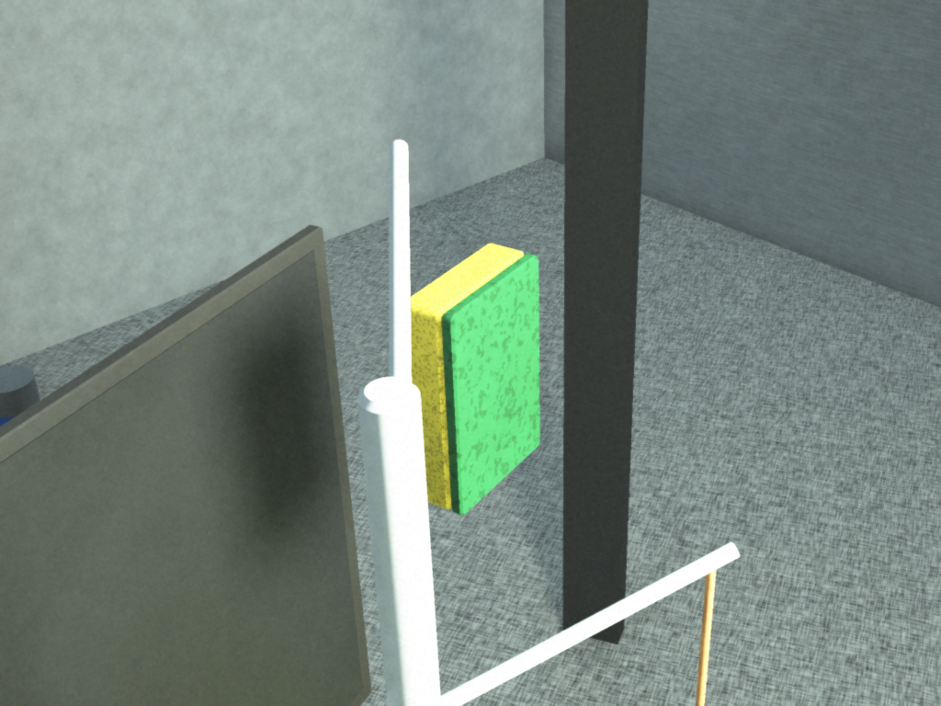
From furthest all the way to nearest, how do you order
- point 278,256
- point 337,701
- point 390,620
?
point 337,701, point 278,256, point 390,620

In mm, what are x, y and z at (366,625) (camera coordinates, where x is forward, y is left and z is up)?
(2293, 193, -503)

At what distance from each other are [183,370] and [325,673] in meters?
0.26

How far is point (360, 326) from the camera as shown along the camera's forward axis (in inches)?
127.96

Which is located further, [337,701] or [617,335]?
[617,335]

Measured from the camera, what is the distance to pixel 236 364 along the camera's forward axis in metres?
0.59

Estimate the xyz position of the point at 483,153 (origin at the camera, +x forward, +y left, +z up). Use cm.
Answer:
(400.3, -4.3, 64.1)

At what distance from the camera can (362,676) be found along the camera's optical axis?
0.78m

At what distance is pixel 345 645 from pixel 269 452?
173 millimetres

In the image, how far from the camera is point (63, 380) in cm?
307.4

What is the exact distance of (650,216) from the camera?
3.77 metres

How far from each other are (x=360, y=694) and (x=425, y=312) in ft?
1.26

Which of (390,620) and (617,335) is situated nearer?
(390,620)

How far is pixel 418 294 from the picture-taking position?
48.8 cm

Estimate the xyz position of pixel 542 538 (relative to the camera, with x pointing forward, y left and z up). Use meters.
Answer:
(2.490, -0.145, -0.371)

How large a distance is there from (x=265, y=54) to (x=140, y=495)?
115.40 inches

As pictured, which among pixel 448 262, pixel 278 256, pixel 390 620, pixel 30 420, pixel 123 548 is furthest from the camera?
pixel 448 262

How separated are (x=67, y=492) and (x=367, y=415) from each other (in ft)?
0.80

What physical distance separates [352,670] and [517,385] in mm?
308

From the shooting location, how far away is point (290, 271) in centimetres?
60.9

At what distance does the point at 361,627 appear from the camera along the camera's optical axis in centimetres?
76.0

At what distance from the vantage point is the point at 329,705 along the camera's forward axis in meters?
0.75
